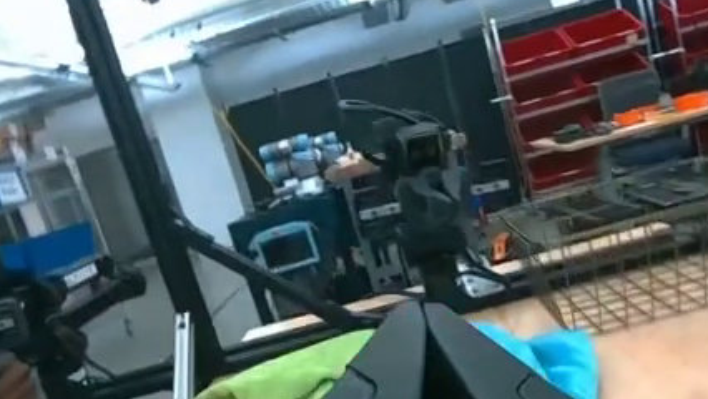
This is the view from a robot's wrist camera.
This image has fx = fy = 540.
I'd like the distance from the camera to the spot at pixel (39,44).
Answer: around 4.59 m
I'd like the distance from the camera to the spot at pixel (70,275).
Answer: around 0.88 m
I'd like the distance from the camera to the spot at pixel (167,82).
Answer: around 4.81 m
